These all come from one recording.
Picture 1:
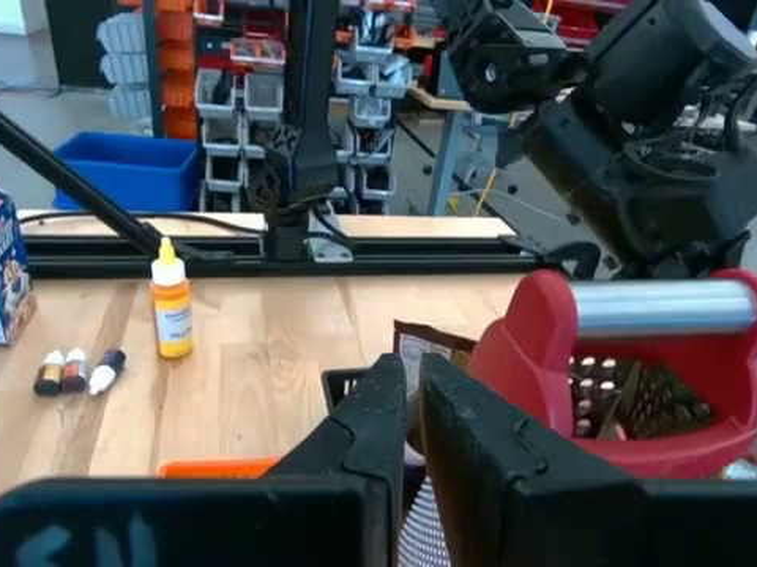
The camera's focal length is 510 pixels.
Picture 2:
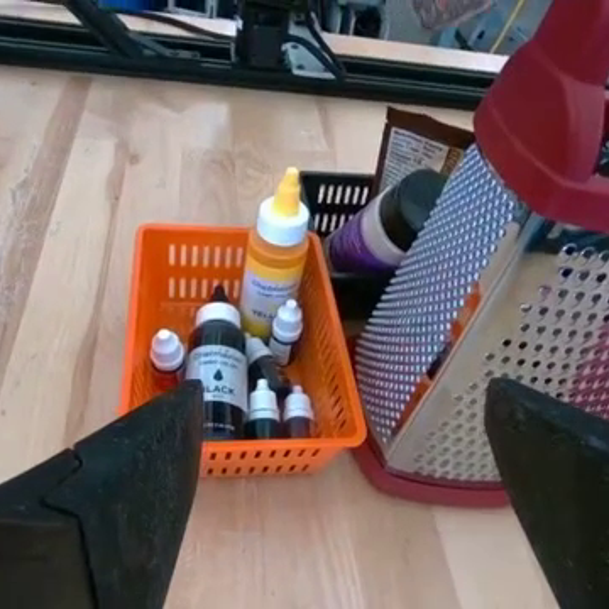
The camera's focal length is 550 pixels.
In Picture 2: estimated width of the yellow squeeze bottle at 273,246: 33 millimetres
